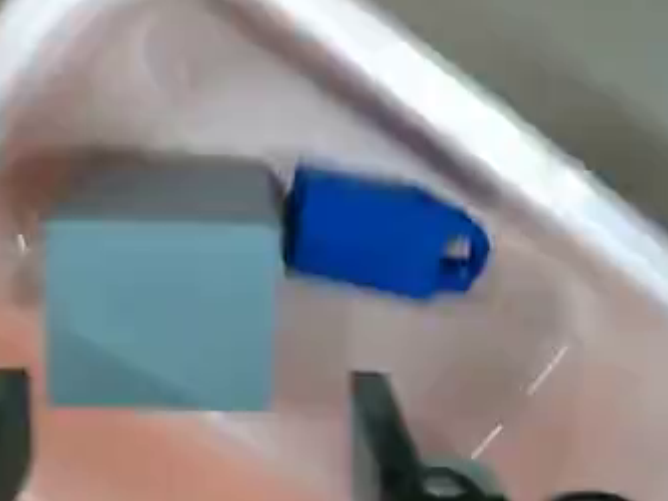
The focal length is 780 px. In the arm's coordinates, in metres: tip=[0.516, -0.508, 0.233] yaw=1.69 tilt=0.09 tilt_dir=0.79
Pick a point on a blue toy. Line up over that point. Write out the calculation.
Blue toy: pixel (388, 237)
Where the gripper would land: (197, 223)
Gap right in the picture ≈ 0.083 m
Gap up in the picture ≈ -0.024 m
Picture right, in the arm's axes = (cos(yaw), sin(yaw)) = (cos(1.69), sin(1.69)) = (-0.119, 0.993)
Picture up, in the arm's axes = (-sin(yaw), cos(yaw)) = (-0.993, -0.119)
Move = gap right × picture right + gap up × picture up = 0.083 × (-0.119, 0.993) + (-0.024) × (-0.993, -0.119) = (0.014, 0.085) m
Target = tip + move = (0.516, -0.508) + (0.014, 0.085) = (0.530, -0.423) m
Distance to move = √(0.014² + 0.085²) = 0.086 m
Lined up to begin with (within 0.02 m)? 0.086 ≥ 0.02, so no
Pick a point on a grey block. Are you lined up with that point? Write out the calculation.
Grey block: pixel (161, 281)
Where the gripper would land: (197, 223)
Gap right in the picture ≈ -0.013 m
Gap up in the picture ≈ -0.021 m
Picture right, in the arm's axes = (cos(yaw), sin(yaw)) = (cos(1.69), sin(1.69)) = (-0.119, 0.993)
Picture up, in the arm's axes = (-sin(yaw), cos(yaw)) = (-0.993, -0.119)
Move = gap right × picture right + gap up × picture up = -0.013 × (-0.119, 0.993) + (-0.021) × (-0.993, -0.119) = (0.022, -0.010) m
Target = tip + move = (0.516, -0.508) + (0.022, -0.010) = (0.538, -0.518) m
Distance to move = √(0.022² + (-0.010)²) = 0.024 m
Lined up (within 0.02 m)? 0.024 ≥ 0.02, so no
